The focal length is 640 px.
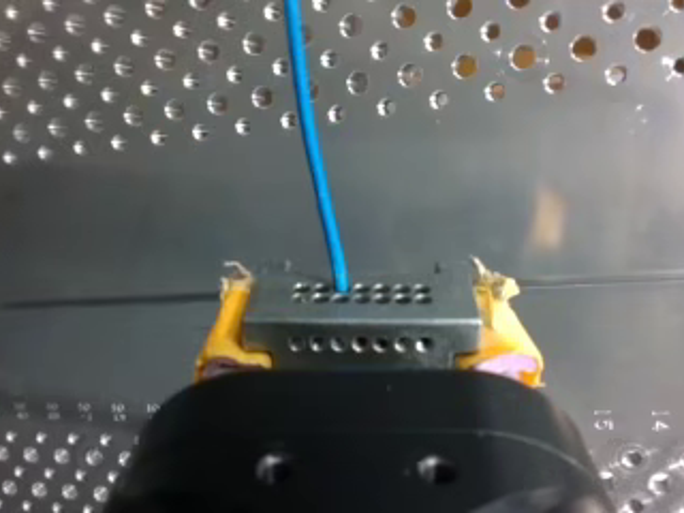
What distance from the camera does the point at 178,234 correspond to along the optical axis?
30.0 centimetres

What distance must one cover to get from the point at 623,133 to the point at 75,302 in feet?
0.859

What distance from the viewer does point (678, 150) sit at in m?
0.224

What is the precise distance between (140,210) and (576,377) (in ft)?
0.672

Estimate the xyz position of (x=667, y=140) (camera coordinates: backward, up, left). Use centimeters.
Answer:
(-22.5, 4.1, -11.5)

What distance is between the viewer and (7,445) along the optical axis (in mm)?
357

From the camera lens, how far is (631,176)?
23.1cm

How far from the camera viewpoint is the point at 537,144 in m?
0.239

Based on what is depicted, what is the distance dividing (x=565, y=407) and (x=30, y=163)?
10.42 inches

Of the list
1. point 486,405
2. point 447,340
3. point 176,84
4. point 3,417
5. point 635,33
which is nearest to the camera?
point 486,405

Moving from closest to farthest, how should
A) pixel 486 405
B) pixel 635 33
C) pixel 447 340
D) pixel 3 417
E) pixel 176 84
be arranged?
pixel 486 405 < pixel 447 340 < pixel 635 33 < pixel 176 84 < pixel 3 417

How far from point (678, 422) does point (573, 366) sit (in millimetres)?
43

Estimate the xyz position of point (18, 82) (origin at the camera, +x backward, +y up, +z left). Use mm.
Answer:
(-300, 79, 146)

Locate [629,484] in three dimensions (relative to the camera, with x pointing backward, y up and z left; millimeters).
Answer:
(-245, -88, -112)

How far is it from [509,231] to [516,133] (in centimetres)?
3.7

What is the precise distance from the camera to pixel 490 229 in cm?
24.9

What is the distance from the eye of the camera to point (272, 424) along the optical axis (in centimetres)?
7.9

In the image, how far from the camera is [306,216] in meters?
0.273

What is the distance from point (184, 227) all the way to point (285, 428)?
0.760 ft

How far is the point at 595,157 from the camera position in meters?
0.233

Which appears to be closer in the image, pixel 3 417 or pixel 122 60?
pixel 122 60

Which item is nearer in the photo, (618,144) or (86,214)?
(618,144)

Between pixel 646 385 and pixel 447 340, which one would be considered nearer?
pixel 447 340
